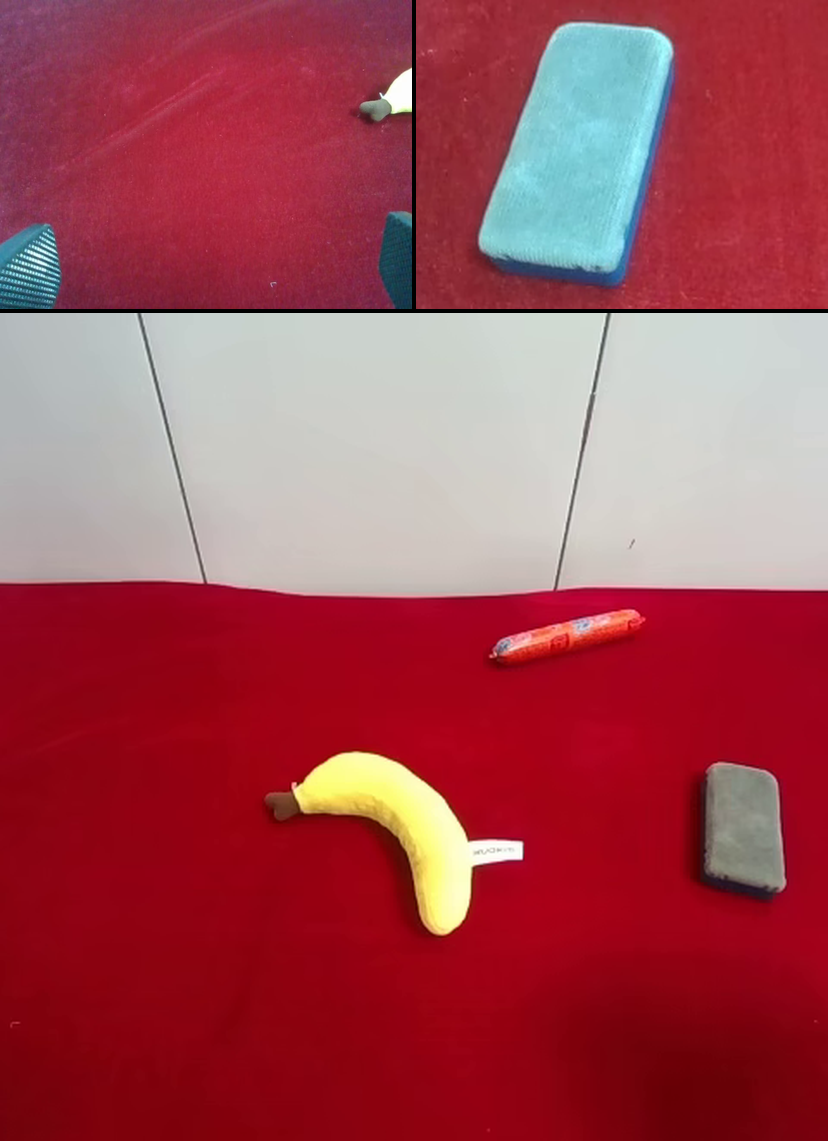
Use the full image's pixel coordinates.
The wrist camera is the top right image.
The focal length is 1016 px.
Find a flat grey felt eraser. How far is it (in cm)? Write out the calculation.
Location: (578, 150)
Opposite edges: (515, 133), (651, 168)
Size in pixels = sqrt((651 - 515)^2 + (168 - 133)^2) = 140 px
Real size ≈ 5.6 cm
Depth = focal length * real size / size in pixels = 1016 * 5.6 / 140 = 40.6 cm
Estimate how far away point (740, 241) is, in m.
0.402
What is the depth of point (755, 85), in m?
0.444
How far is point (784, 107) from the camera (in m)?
0.436
